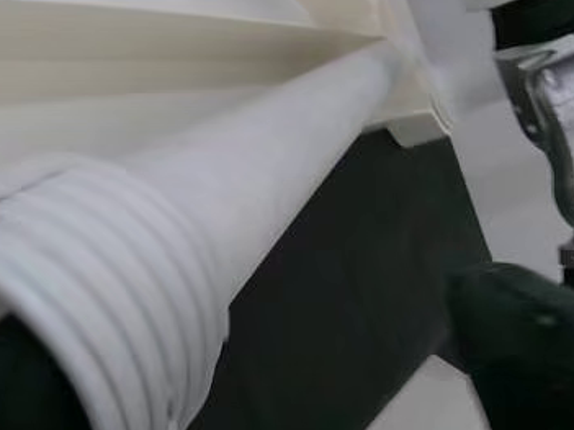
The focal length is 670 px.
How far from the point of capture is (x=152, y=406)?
0.238 feet

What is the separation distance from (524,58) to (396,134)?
167 mm

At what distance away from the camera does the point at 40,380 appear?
62 mm

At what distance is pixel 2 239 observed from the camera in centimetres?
6.5

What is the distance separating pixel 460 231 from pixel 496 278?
0.443 metres

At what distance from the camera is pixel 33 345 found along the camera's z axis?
63 mm

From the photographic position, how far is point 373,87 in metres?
0.279

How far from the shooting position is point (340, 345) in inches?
13.63

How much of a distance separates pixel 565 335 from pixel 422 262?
385 millimetres

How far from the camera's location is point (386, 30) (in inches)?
16.14

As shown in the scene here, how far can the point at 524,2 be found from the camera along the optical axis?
0.935ft

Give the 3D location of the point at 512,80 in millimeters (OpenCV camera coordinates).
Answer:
(101, -60, 307)

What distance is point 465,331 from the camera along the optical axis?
3.61 inches

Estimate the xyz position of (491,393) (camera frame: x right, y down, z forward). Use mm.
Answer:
(25, 22, 85)

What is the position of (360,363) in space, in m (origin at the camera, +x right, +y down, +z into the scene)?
(0.039, 0.079, 0.355)
